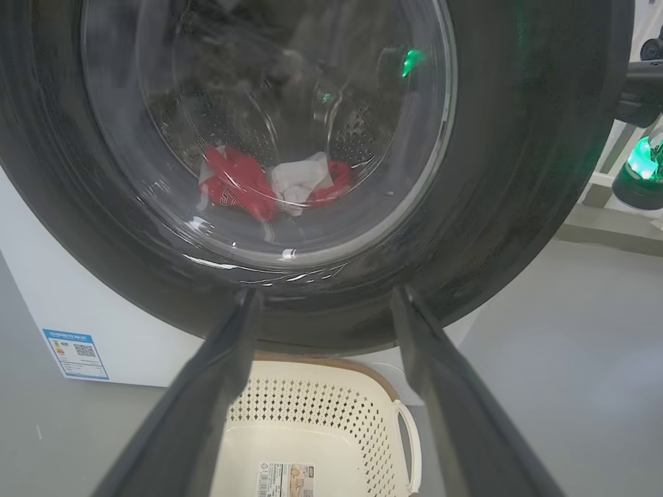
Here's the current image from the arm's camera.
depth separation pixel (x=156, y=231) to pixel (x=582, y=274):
772 mm
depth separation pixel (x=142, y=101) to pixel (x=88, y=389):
173 mm
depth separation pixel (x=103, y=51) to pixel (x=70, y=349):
180 mm
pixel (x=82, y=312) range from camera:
428 mm
